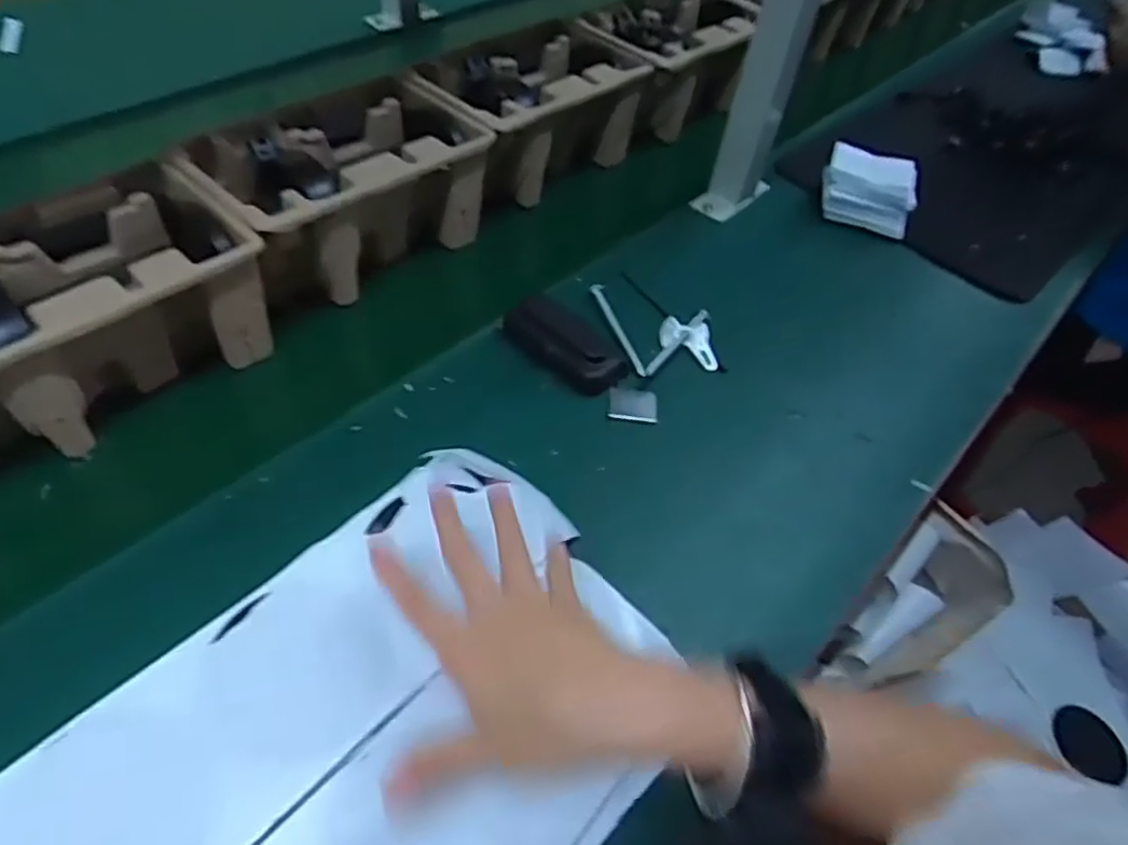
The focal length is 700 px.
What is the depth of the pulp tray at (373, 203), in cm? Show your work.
Edge pixels: (172, 158), (495, 136)
Actual span ≈ 28.2 cm
Span in the image = √((495 − 172)² + (158 − 136)²) = 324 px
Depth = focal length × actual span ÷ span in the image = 700 × 28.2 ÷ 324 = 60.9 cm
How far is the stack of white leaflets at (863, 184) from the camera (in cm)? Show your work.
Edge pixels: (821, 178), (917, 203)
Actual span ≈ 10.6 cm
Span in the image = √((917 − 821)² + (203 − 178)²) = 99 px
Depth = focal length × actual span ÷ span in the image = 700 × 10.6 ÷ 99 = 74.9 cm
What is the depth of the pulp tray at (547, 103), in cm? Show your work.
Edge pixels: (411, 80), (652, 68)
Actual span ≈ 25.2 cm
Span in the image = √((652 − 411)² + (80 − 68)²) = 241 px
Depth = focal length × actual span ÷ span in the image = 700 × 25.2 ÷ 241 = 73.2 cm
